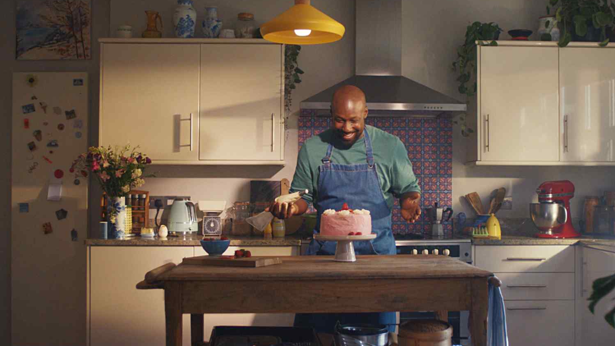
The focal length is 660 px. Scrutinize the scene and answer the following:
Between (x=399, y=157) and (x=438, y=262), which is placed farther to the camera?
(x=399, y=157)

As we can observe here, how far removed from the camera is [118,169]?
4.03m

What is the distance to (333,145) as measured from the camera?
9.82 ft

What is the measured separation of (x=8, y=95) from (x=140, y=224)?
4.55ft

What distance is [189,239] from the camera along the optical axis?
3.98 meters

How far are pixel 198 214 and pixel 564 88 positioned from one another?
2.55 m

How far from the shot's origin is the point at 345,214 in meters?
2.46

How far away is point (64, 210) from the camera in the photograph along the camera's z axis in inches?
175

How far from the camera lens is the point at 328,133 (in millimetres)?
3024

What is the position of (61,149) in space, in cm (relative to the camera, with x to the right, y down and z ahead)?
(-167, -16, 447)

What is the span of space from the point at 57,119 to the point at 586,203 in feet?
12.0

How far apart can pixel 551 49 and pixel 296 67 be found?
1660 millimetres

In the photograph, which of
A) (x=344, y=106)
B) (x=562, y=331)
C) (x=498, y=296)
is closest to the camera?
(x=498, y=296)

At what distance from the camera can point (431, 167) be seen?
4.51 meters

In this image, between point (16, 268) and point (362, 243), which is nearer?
point (362, 243)

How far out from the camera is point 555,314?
3.92 m

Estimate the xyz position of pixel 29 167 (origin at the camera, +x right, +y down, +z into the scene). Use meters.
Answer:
(-1.88, -0.04, 4.46)

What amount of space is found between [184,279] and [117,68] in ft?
7.95

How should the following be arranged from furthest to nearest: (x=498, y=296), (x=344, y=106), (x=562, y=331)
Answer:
(x=562, y=331) → (x=344, y=106) → (x=498, y=296)

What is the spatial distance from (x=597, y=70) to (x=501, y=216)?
114 centimetres

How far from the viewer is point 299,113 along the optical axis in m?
4.48

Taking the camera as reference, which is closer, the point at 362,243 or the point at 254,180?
the point at 362,243

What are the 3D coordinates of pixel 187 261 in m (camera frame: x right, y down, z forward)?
(-0.47, 0.35, 2.58)
